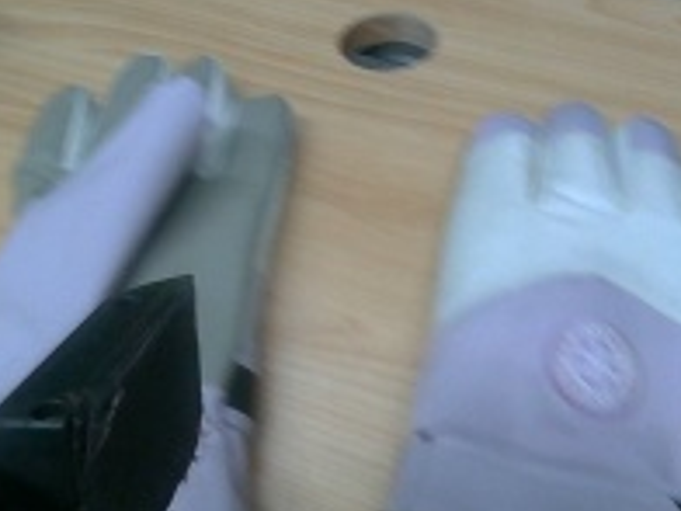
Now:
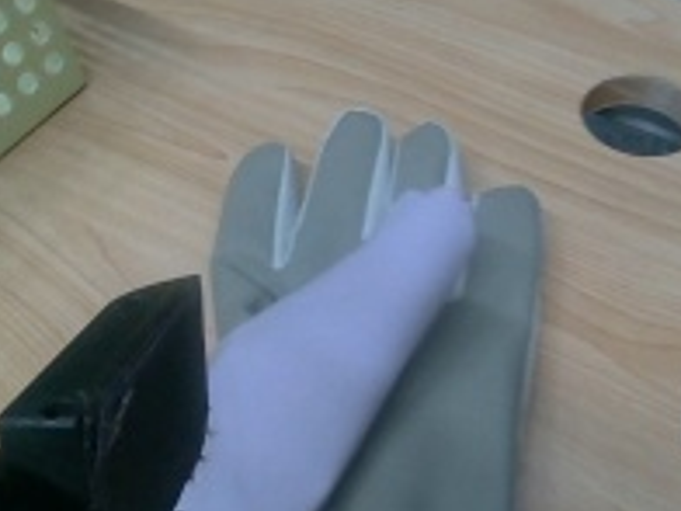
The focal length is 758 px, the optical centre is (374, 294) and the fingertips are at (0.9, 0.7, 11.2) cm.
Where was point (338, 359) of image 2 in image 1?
[101, 213]
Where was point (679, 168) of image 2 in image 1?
[414, 76]
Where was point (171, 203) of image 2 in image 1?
out of view
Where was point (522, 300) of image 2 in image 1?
[265, 170]
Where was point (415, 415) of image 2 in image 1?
[168, 253]
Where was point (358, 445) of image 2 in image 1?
[120, 276]
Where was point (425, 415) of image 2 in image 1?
[177, 252]
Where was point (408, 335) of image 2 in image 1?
[152, 187]
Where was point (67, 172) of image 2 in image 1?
out of view
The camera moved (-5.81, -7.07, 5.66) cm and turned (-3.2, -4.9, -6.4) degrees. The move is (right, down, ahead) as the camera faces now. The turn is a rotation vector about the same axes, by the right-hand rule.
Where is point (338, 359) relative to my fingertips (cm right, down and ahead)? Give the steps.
In image 1: (101, 213)
Lens distortion: small
Corrected for the turn = (101, 213) rotated by (3.2, 4.9, 6.4) degrees = (183, 147)
Shift in y = 147 - 359 = -212 px
Pixels from centre = 147 - 294 = -147 px
Depth = (focal length * move down - pixels from centre * move ahead) / shift = (758 * (-7.07) - (-147) * 5.66) / (-212) = (-5359.06 - (-832.02)) / (-212) = -4527.04 / (-212) = 21.4 cm
Right of the camera = (x - centre x) * depth / focal length = (338 - 374) * 21.4 / 758 = -1.0 cm
Down from the camera = (y - centre y) * depth / focal length = (359 - 294) * 21.4 / 758 = 1.8 cm
Offset = (right, down, depth) - fingertips = (-1.0, 1.8, 21.4) - (0.9, 0.7, 11.2) = (-1.9, 1.1, 10.2) cm
Would closing now pinch that exact spot? no
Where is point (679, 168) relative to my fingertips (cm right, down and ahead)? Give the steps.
In image 1: (414, 76)
Lens distortion: small
Corrected for the turn = (414, 76) rotated by (3.2, 4.9, 6.4) degrees = (508, 37)
Shift in x = 508 - 679 = -171 px
Pixels from centre = 508 - 374 = 134 px
Depth = (focal length * move right - pixels from centre * move ahead) / shift = (758 * (-5.81) - 134 * 5.66) / (-171) = (-4403.98 - 758.44) / (-171) = -5162.42 / (-171) = 30.2 cm
Right of the camera = (x - centre x) * depth / focal length = (679 - 374) * 30.2 / 758 = 12.2 cm
Down from the camera = (y - centre y) * depth / focal length = (168 - 294) * 30.2 / 758 = -5.0 cm
Offset = (right, down, depth) - fingertips = (12.2, -5.0, 30.2) - (0.9, 0.7, 11.2) = (11.3, -5.7, 19.0) cm
Would closing now pinch that exact spot? no
